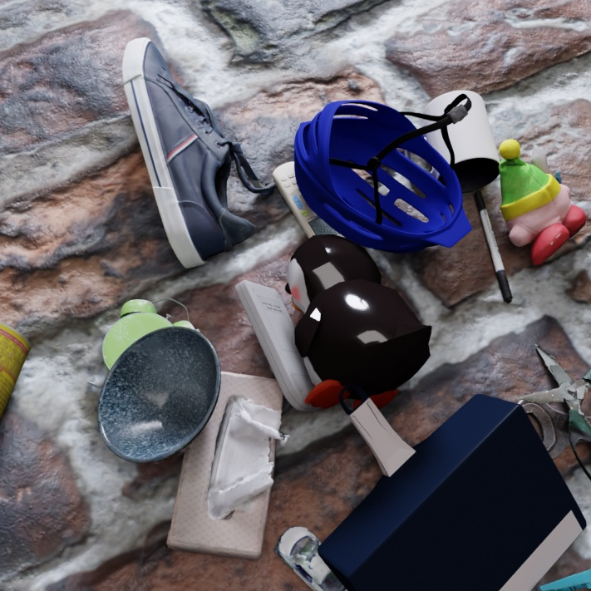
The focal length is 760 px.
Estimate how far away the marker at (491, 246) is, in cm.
92.1
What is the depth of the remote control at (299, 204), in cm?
91.2
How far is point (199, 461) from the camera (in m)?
0.728
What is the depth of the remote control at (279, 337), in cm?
81.1
